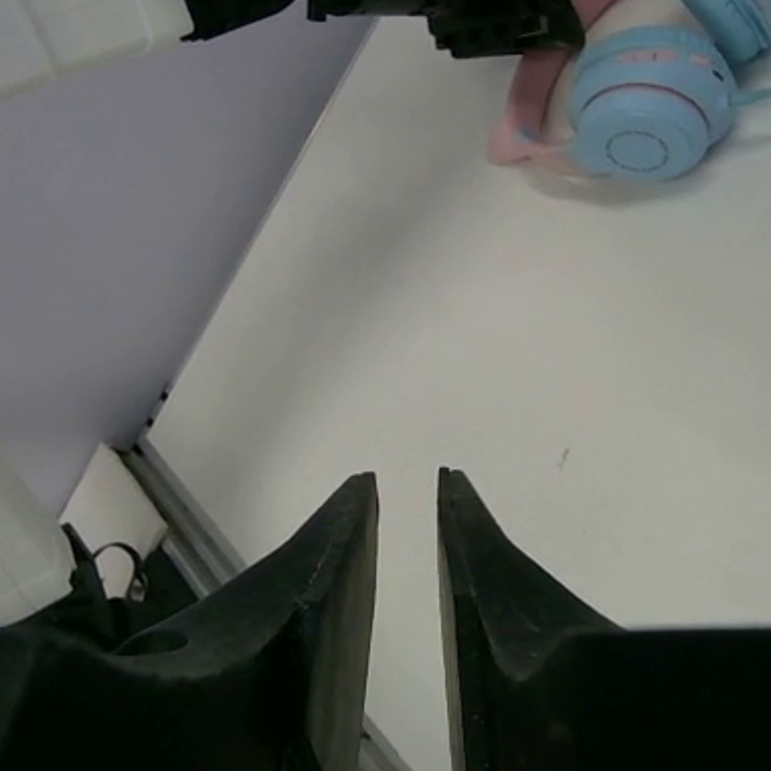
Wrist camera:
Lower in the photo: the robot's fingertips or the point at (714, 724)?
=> The point at (714, 724) is lower in the photo.
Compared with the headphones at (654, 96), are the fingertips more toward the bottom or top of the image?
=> The fingertips are nearer the bottom of the image than the headphones at (654, 96).
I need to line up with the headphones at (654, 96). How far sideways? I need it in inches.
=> Probably 4.6 inches to the right.
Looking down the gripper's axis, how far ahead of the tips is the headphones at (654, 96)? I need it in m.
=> About 0.284 meters, forward only.
